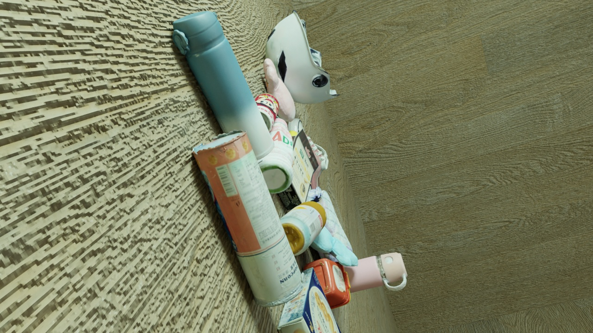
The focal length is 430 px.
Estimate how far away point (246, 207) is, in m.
0.49
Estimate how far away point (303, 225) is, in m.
0.74
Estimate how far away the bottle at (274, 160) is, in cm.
78.0
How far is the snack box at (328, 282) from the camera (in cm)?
85.9
